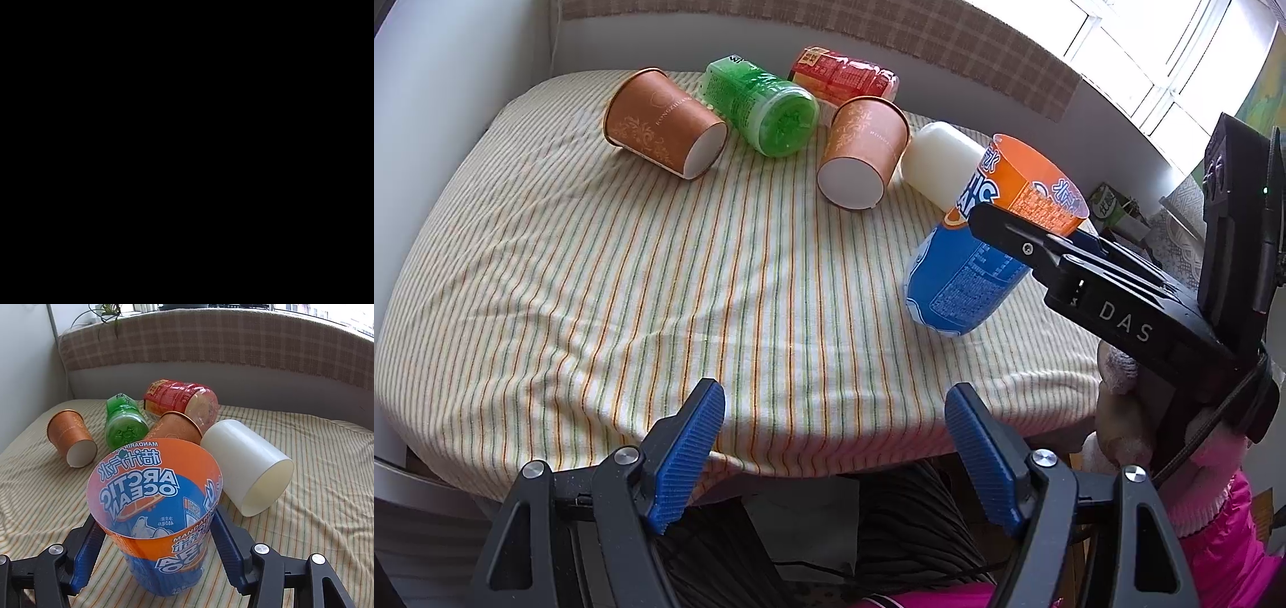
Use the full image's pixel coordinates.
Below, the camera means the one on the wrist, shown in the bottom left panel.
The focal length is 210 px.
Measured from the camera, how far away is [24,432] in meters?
0.39

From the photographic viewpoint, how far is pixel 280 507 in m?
0.21

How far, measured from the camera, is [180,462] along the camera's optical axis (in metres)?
0.11

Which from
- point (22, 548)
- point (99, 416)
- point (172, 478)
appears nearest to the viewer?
point (172, 478)

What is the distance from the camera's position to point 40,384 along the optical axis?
467 millimetres

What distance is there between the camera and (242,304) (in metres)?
0.60

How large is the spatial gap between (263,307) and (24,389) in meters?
0.85

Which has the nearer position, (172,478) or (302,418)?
(172,478)

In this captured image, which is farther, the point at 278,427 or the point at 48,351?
the point at 48,351

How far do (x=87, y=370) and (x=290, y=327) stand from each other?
560 mm

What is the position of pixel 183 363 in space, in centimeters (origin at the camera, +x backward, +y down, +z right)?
(-45.9, -22.2, -0.4)

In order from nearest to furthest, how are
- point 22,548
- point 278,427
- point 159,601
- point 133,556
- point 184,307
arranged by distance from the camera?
point 133,556 < point 159,601 < point 22,548 < point 278,427 < point 184,307

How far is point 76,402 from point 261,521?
510 millimetres

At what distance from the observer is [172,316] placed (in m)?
0.39

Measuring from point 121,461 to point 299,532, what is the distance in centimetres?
19.2

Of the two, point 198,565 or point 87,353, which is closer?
point 198,565

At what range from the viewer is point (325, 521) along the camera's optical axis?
0.624 ft

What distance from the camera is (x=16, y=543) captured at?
0.568 ft

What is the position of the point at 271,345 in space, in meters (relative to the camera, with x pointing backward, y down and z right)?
(-0.376, -0.237, 0.192)

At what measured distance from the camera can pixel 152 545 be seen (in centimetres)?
8.0

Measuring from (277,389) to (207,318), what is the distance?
0.23m

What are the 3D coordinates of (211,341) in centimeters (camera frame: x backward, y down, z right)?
(-41.0, -25.5, 6.2)
